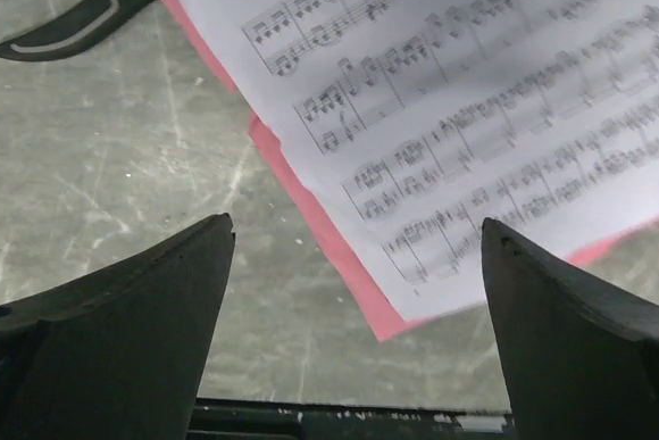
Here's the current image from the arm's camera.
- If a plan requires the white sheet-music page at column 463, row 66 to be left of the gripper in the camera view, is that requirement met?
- no
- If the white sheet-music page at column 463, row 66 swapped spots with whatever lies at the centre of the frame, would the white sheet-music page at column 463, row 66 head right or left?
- left
